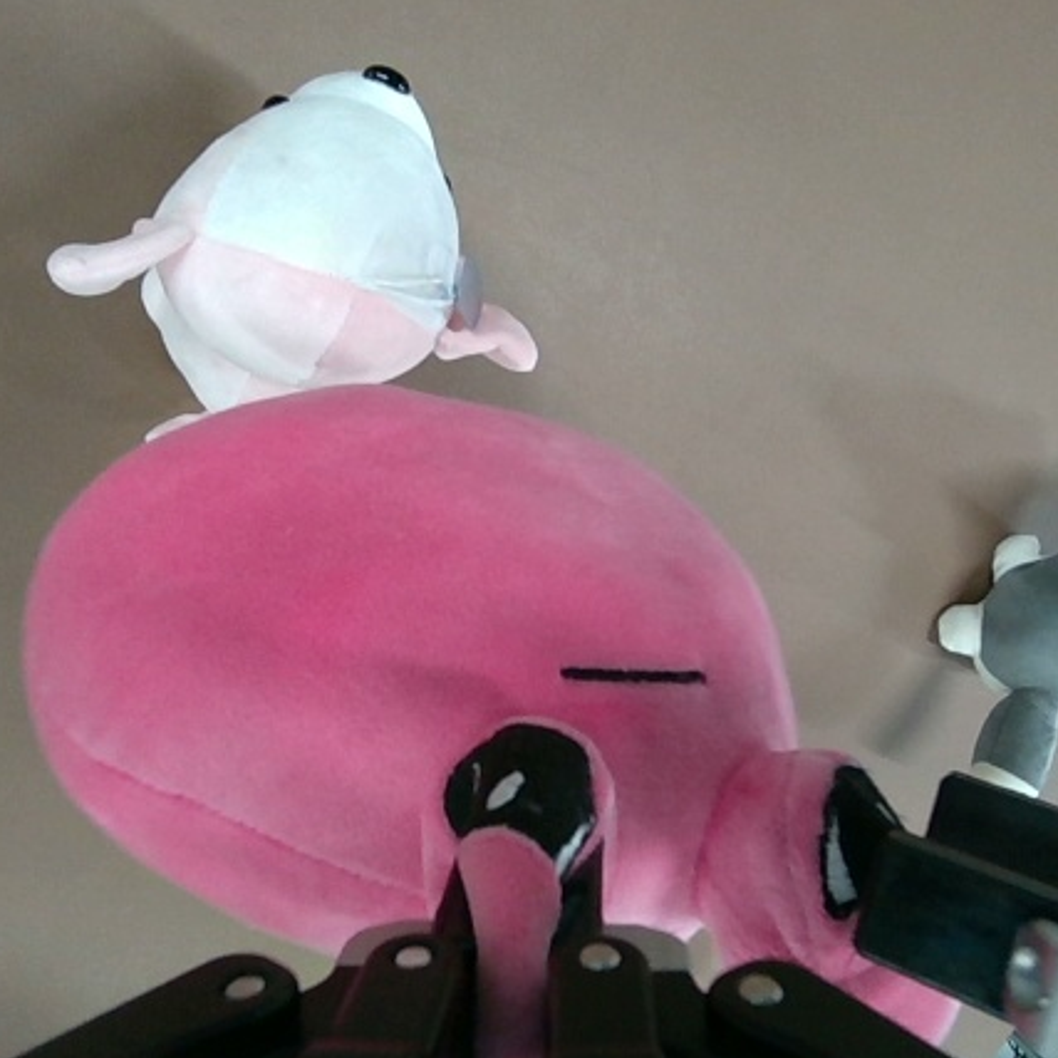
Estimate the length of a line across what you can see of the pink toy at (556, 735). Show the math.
Physical size ~ 12.4 cm
Edges: (196, 891), (776, 640)
Size in the image = sqrt((776 - 196)**2 + (891 - 640)**2) = 632 px
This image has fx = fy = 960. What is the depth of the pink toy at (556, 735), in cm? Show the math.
Distance from the camera = focal length * physical size / size in the image = 960 * 12.4 / 632 = 18.8 cm
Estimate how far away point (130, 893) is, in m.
0.535
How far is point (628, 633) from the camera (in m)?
0.191
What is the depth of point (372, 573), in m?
0.190
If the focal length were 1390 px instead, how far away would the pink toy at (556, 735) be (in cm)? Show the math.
Distance from the camera = focal length * physical size / size in the image = 1390 * 12.4 / 632 = 27.3 cm
